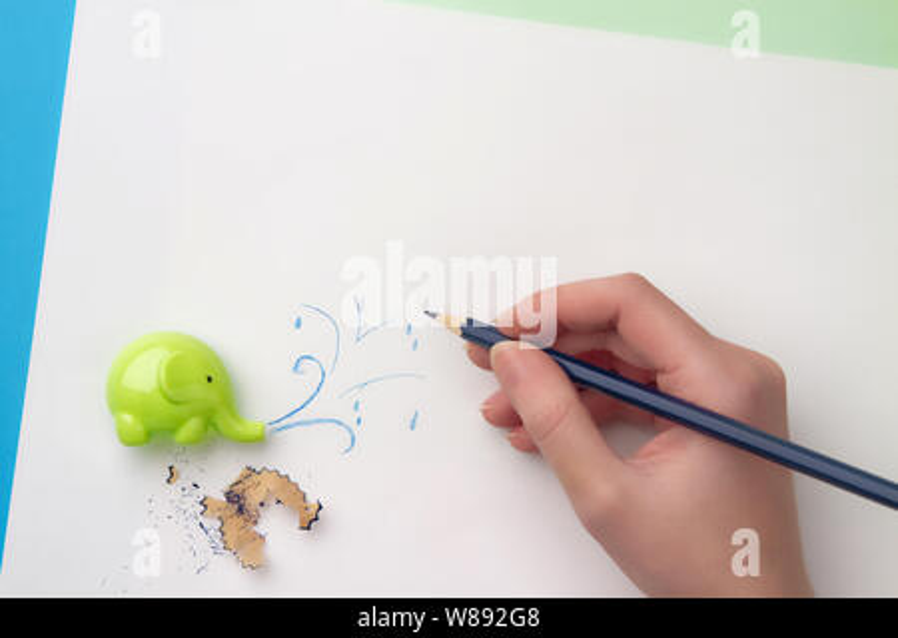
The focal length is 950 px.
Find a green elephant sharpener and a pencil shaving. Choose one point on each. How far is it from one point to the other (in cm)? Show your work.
Green elephant sharpener: pixel (174, 393), depth ≈ 28.4 cm
Pencil shaving: pixel (252, 507), depth ≈ 30.2 cm
Offset in the image plane ≈ 4.2 cm
Depth offset = 30.2 − 28.4 = 1.8 cm
Distance = √(offset in the image plane² + depth offset²) = √(4.2² + 1.8²) = 4.6 cm
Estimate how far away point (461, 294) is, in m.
0.32
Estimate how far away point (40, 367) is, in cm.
30.4
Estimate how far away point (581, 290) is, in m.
0.31
